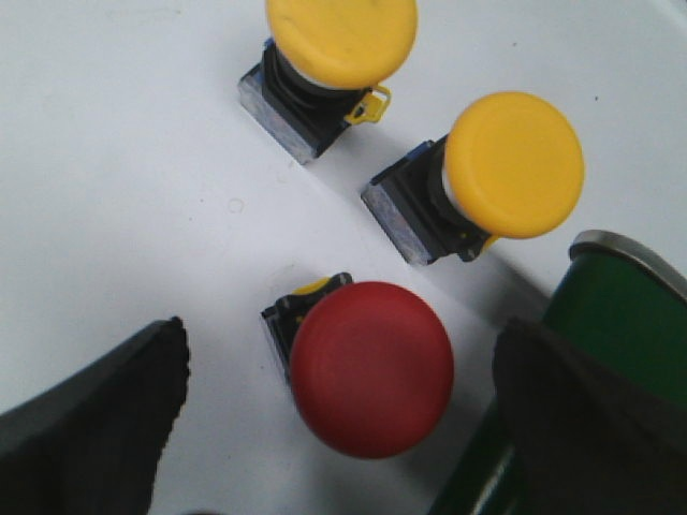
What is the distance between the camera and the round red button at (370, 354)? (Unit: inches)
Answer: about 4.6in
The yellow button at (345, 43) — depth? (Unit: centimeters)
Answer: about 12.7cm
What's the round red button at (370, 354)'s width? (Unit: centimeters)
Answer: about 3.7cm
